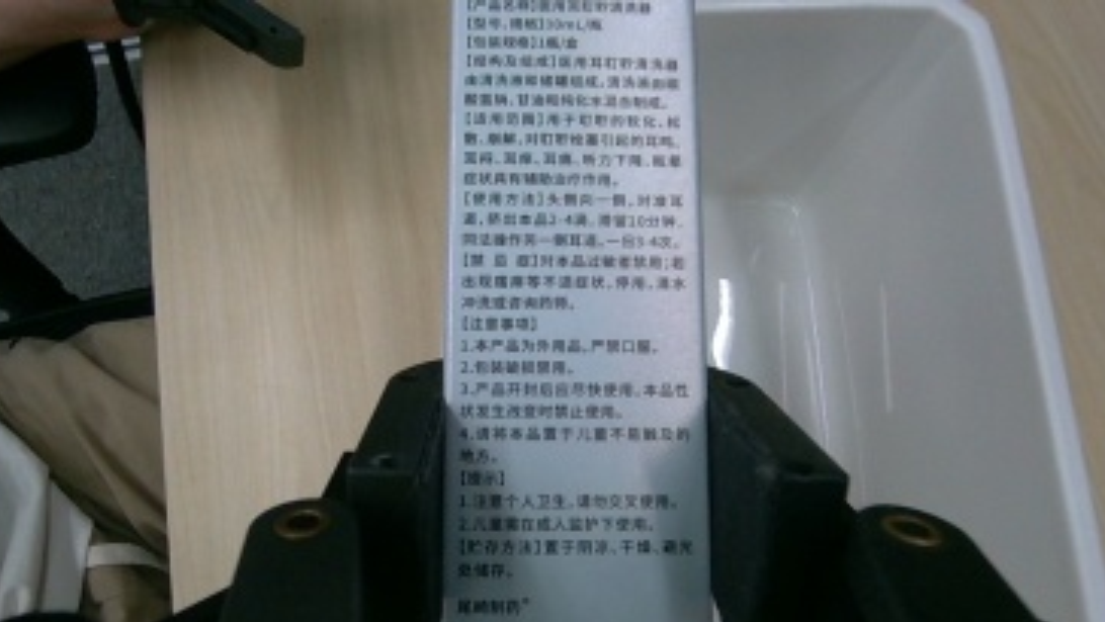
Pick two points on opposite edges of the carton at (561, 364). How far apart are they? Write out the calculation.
Physical size ~ 3.5 cm
Opposite edges: (444, 364), (705, 364)
Apparent size = 705 - 444 = 261 px
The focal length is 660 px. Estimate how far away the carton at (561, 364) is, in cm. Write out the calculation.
Depth = focal length * physical size / apparent size = 660 * 3.5 / 261 = 8.9 cm
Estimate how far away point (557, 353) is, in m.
0.088
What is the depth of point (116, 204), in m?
1.110
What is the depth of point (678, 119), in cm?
9.4
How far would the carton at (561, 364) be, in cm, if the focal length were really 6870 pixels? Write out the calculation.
Depth = focal length * physical size / apparent size = 6870 * 3.5 / 261 = 92.1 cm
